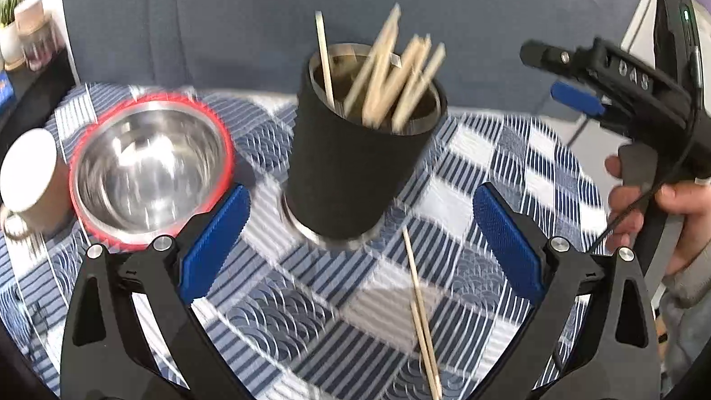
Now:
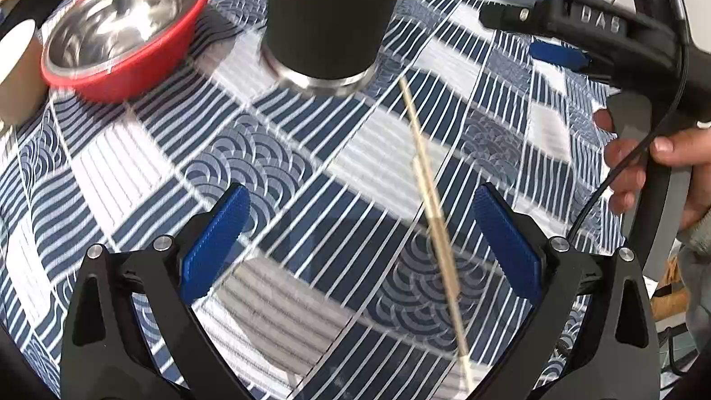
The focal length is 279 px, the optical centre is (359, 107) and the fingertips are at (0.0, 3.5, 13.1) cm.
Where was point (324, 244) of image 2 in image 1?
[342, 369]
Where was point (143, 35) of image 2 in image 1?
[168, 170]
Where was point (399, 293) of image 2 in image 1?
[396, 397]
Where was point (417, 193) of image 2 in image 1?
[413, 328]
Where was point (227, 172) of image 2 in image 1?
[263, 317]
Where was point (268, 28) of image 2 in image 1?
[287, 185]
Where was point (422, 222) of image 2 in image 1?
[416, 349]
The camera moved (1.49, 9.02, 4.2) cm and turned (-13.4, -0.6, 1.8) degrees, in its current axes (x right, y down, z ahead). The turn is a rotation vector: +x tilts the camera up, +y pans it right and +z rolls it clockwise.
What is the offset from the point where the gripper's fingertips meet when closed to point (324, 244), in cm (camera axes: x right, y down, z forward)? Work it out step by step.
Match in image 1: (342, 369)
Lens distortion: significant, but it mostly cancels in the depth
Corrected for the turn = (342, 369) rotated by (13.4, 0.6, -1.8) degrees = (353, 267)
Parallax in x = 353 - 324 = 29 px
Pixels from centre = 353 - 359 = -6 px
Depth = (focal length × move right - pixels from centre × move ahead) / parallax = (279 × 1.49 - (-6) × 4.2) / 29 = (415.71 - (-25.2)) / 29 = 440.91 / 29 = 15.2 cm
Right of the camera ≈ -2.1 cm
Down from the camera ≈ 8.2 cm
Offset = (right, down, depth) - fingertips = (-2.1, 8.2, 15.2) - (0.0, 3.5, 13.1) = (-2.1, 4.7, 2.1) cm
Is that point where the fingertips would close? no
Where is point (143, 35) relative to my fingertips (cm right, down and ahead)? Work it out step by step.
Match in image 1: (168, 170)
Lens distortion: too large to triangulate
Depth ≈ 20.4 cm
Right of the camera ≈ -20.9 cm
Down from the camera ≈ -7.0 cm
Offset = (right, down, depth) - fingertips = (-20.9, -7.0, 20.4) - (0.0, 3.5, 13.1) = (-20.9, -10.5, 7.3) cm
Is that point where the fingertips would close? no
